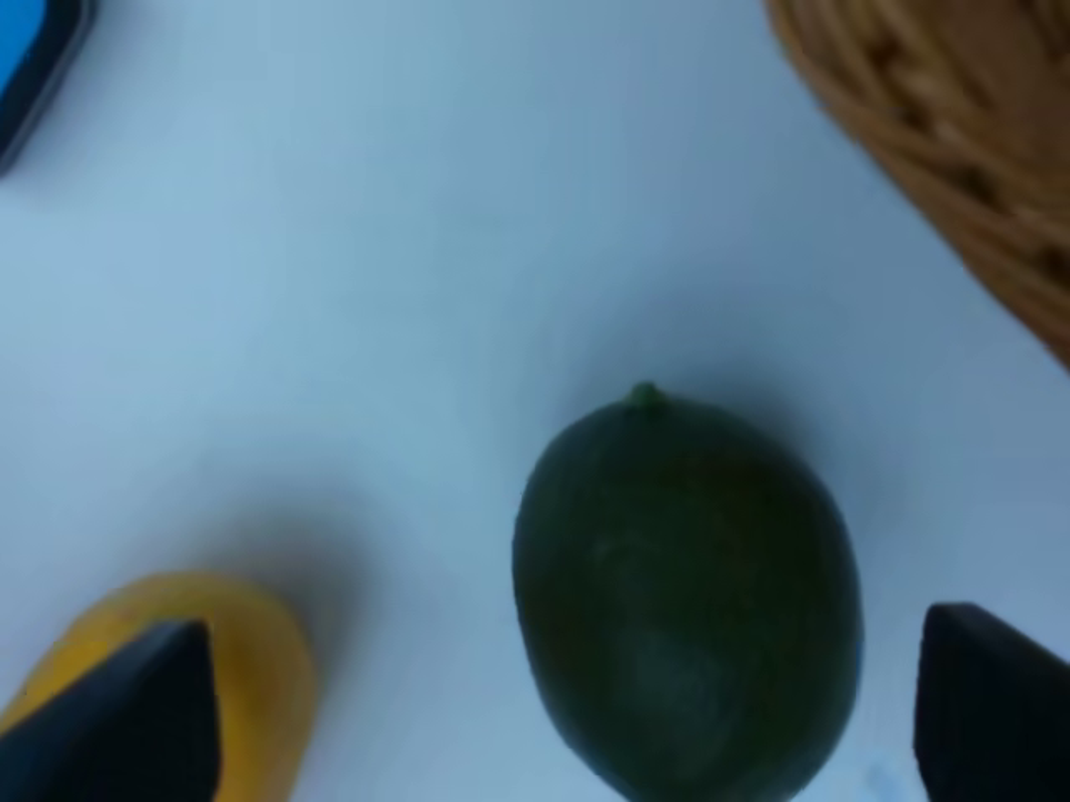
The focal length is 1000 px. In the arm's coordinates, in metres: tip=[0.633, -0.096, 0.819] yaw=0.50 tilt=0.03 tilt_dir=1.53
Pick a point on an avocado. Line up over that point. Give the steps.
Avocado: pixel (686, 593)
Spot straight below the gripper: (557, 511)
Gap right in the image ~ 0.018 m
Gap up in the image ~ -0.006 m
Image right, in the arm's axes = (cos(yaw), sin(yaw)) = (cos(0.50), sin(0.50)) = (0.878, 0.479)
Image up, in the arm's axes = (-sin(yaw), cos(yaw)) = (-0.479, 0.878)
Move = gap right * image right + gap up * image up = 0.018 * (0.878, 0.479) + (-0.006) * (-0.479, 0.878) = (0.019, 0.003) m
Goal = tip + move = (0.633, -0.096) + (0.019, 0.003) = (0.652, -0.093) m
Length of the move = sqrt(0.019**2 + 0.003**2) = 0.019 m
Lined up before the move (within 0.02 m)? 0.019 < 0.02, so yes
